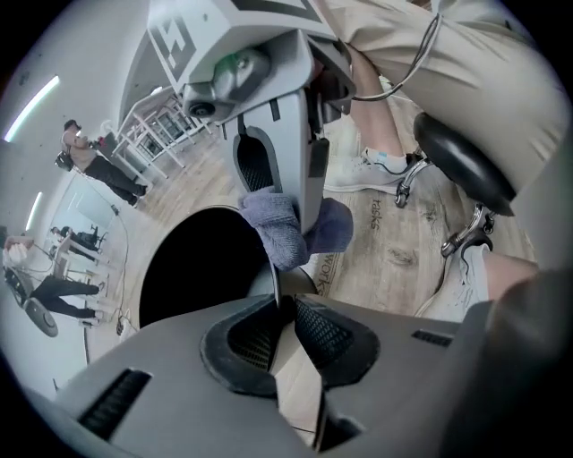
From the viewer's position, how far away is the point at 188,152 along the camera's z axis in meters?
1.361

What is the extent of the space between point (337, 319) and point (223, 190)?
69.9 centimetres

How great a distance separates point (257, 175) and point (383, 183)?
0.384m

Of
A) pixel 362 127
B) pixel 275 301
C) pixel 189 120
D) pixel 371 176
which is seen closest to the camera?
pixel 275 301

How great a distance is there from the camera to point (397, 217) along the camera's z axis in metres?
0.314

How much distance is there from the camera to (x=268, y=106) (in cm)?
6.0

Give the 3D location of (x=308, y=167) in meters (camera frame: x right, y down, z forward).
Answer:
(0.013, -0.037, 0.075)

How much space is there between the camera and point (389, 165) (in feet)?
0.939

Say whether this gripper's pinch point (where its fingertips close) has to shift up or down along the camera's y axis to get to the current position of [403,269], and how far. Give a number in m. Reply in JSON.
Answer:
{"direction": "down", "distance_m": 0.043}

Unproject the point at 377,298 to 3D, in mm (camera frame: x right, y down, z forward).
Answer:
(201, 155, 250)

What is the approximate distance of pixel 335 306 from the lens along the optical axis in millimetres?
79

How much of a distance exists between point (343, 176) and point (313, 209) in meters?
0.354

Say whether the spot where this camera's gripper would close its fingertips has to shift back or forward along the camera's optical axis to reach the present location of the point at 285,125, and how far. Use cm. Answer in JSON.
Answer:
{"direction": "back", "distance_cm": 4.8}

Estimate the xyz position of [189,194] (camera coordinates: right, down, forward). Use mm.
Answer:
(-630, -224, 745)

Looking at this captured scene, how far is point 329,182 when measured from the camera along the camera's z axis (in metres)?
0.415

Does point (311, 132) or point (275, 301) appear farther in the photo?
point (275, 301)

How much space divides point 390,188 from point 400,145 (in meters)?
0.126

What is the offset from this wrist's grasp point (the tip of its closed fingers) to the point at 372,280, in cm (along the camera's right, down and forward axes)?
(19.0, 6.5, 16.1)

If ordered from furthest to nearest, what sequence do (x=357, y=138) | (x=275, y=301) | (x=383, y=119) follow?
(x=357, y=138) → (x=383, y=119) → (x=275, y=301)

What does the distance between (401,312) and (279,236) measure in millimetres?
342

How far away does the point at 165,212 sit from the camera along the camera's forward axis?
0.775m

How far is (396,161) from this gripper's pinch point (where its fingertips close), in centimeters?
39.5

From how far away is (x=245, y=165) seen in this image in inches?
4.45

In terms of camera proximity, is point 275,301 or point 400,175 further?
point 400,175

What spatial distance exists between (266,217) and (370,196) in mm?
407

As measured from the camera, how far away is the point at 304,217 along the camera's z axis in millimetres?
95

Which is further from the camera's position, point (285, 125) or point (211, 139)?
point (211, 139)
